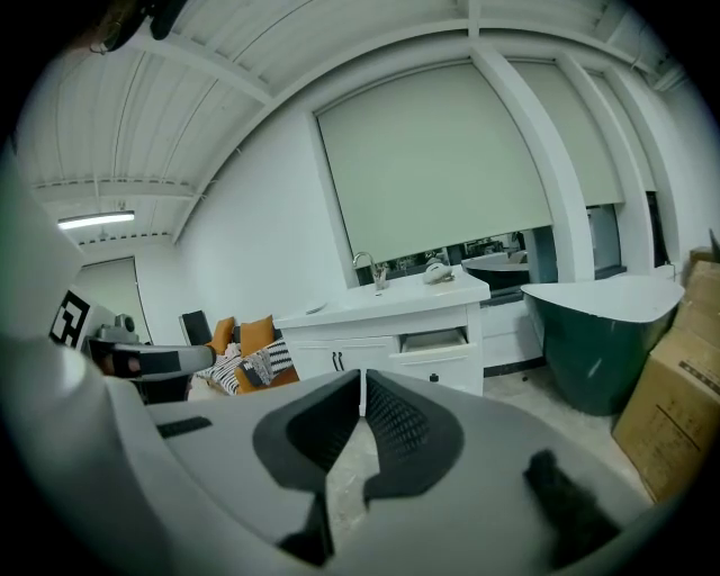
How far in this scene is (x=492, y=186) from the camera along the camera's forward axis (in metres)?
0.915

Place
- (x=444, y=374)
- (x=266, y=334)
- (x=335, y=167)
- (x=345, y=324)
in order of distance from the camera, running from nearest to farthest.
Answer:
(x=444, y=374) → (x=345, y=324) → (x=335, y=167) → (x=266, y=334)

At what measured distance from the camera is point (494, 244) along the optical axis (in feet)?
4.479

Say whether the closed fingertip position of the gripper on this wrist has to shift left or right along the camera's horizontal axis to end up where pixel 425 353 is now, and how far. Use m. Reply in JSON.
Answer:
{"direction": "right", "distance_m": 0.219}

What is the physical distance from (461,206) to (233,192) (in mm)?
2416

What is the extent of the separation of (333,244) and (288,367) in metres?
1.016

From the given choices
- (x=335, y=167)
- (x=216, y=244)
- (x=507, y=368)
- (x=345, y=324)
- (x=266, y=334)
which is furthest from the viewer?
(x=216, y=244)

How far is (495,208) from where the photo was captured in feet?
3.093

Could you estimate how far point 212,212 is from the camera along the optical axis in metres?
1.875

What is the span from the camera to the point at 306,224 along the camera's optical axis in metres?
1.297

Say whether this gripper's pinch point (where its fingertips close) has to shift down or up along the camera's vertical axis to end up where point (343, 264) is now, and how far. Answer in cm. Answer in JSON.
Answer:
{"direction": "up", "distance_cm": 23.1}

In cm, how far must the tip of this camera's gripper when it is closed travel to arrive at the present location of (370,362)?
71.5

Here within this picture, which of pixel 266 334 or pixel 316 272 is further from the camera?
pixel 266 334

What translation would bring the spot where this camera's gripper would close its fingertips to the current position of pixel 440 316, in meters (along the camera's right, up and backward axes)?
(0.304, -0.055, -0.495)

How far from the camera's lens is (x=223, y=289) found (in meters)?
2.024

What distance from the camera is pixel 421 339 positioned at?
744 millimetres

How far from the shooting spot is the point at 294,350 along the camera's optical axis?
3.053 ft

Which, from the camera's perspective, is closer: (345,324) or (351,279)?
(345,324)

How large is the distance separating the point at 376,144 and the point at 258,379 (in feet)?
6.532

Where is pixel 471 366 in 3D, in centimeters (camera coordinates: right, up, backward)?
(37.1, -26.3, -48.3)

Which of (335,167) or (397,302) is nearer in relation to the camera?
(397,302)

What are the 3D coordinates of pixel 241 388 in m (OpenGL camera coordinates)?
(-0.867, -0.726, -0.967)

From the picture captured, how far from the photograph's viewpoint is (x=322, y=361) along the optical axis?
0.865m

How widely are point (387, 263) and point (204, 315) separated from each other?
3432mm

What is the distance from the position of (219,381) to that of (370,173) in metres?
2.189

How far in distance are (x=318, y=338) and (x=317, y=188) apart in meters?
1.112

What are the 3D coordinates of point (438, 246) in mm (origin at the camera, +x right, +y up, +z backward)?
(554, 298, -1150)
